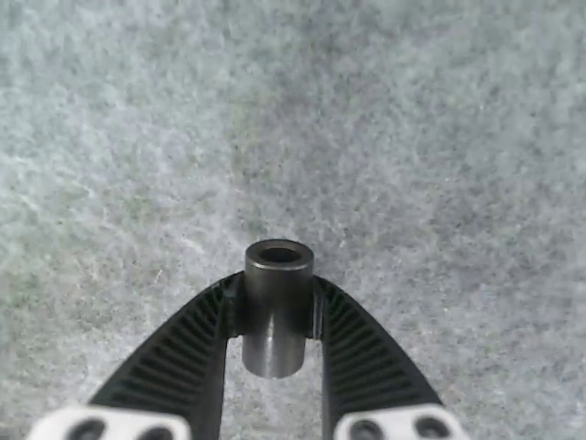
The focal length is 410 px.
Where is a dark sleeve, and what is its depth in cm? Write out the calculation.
Pixel: (276, 316)
Edge pixels: (275, 378), (279, 239)
Size in pixels = √((279 − 275)² + (378 − 239)²) = 139 px
Real size ≈ 3.9 cm
Distance = focal length × real size ÷ size in pixels = 410 × 3.9 ÷ 139 = 11.5 cm
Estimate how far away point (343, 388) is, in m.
0.086
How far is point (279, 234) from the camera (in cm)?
13.4
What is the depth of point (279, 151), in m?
0.126
